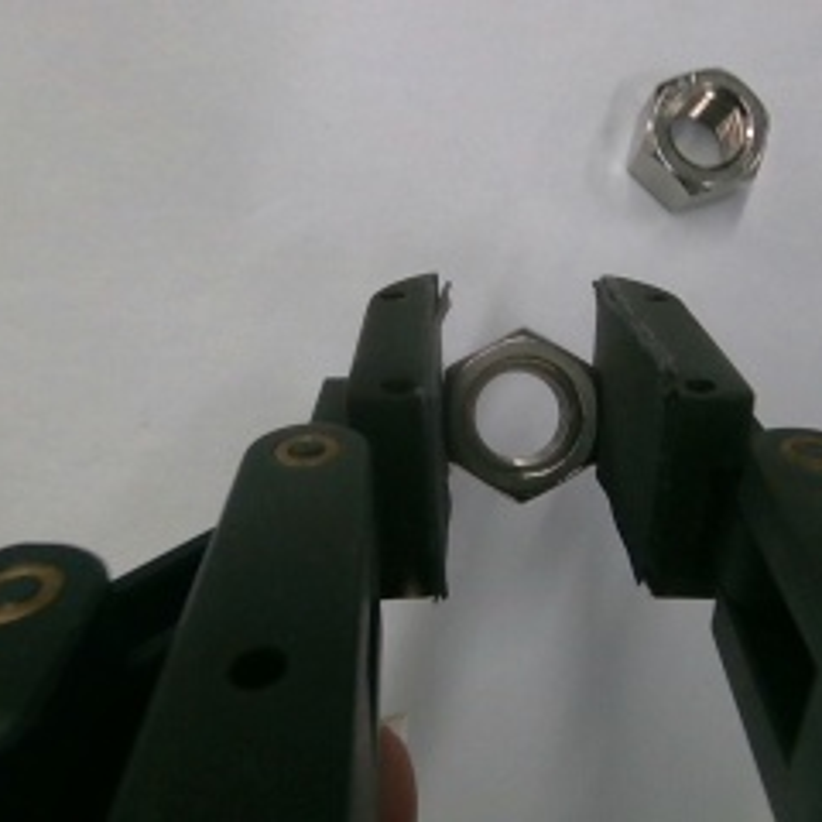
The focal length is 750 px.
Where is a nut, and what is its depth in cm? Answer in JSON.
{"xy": [703, 114], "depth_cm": 13.4}
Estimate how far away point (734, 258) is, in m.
0.14
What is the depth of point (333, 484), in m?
0.07
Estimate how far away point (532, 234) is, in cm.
13.7
